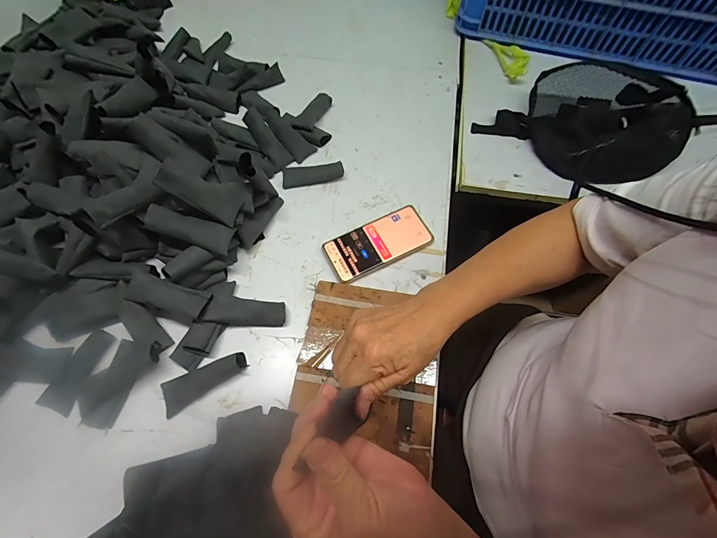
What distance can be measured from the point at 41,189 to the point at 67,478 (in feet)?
1.316

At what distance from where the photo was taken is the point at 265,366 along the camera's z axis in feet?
1.453

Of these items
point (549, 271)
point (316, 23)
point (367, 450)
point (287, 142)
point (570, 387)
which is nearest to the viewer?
point (367, 450)

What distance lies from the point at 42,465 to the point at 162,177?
37.5 centimetres

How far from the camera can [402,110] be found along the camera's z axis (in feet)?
2.083

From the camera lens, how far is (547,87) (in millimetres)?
614

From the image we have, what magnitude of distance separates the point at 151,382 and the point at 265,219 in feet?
0.897

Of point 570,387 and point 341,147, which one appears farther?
point 341,147

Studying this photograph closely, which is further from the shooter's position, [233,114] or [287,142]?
[233,114]

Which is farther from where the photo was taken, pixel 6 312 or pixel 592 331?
pixel 6 312

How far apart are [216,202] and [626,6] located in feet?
2.508

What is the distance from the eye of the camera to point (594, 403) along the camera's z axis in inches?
9.57

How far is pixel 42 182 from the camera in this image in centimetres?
50.1

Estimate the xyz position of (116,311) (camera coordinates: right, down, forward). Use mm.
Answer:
(-326, 57, 447)

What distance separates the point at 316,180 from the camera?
57.2 cm

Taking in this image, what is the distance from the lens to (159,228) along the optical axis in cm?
42.9

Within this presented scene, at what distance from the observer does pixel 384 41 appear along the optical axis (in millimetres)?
712

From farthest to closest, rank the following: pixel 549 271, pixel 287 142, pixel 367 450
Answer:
pixel 287 142 > pixel 549 271 > pixel 367 450

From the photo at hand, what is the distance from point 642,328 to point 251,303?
0.414 meters

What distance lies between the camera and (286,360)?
44.5cm

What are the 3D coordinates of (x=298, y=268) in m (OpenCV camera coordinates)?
(-0.092, -0.001, 0.504)

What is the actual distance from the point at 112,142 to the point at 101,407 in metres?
0.353

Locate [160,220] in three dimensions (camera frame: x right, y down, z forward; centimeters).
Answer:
(-25.6, -6.3, 42.9)
